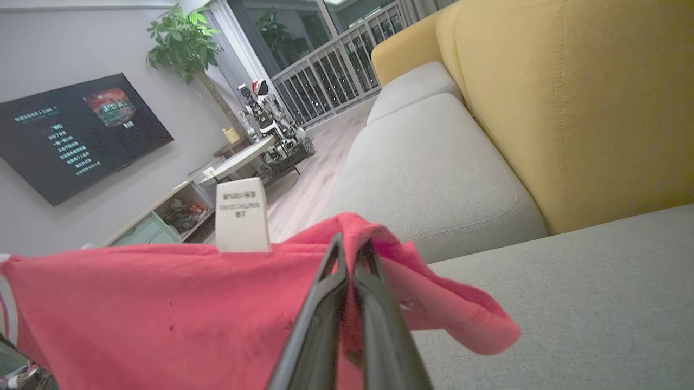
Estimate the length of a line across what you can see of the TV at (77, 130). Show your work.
Actual size ≈ 77.8 cm
Edge pixels: (54, 89), (104, 178)
Apparent size = √((104 − 54)² + (178 − 89)²) = 102 px
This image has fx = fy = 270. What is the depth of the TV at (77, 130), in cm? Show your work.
Distance from the camera = focal length × actual size / apparent size = 270 × 77.8 / 102 = 205.9 cm
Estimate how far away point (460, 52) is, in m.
1.231
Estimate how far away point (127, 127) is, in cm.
240.9
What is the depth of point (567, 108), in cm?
39.3
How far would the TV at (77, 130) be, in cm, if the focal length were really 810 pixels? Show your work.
Distance from the camera = focal length × actual size / apparent size = 810 × 77.8 / 102 = 617.8 cm
